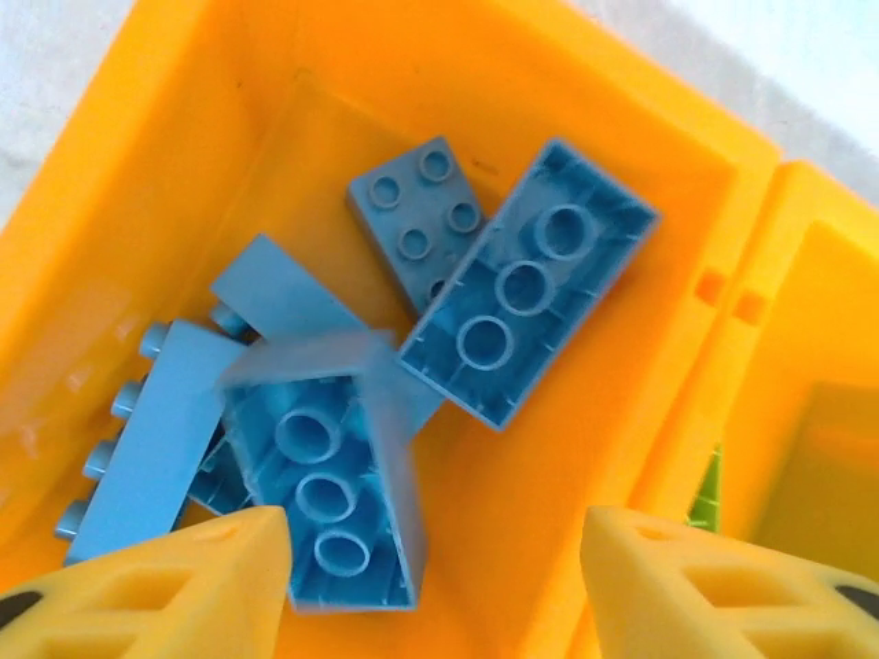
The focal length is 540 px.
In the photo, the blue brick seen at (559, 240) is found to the right of the gripper.
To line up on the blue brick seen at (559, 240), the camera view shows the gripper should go up.
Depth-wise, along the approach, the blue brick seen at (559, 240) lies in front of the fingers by 0.064 meters.
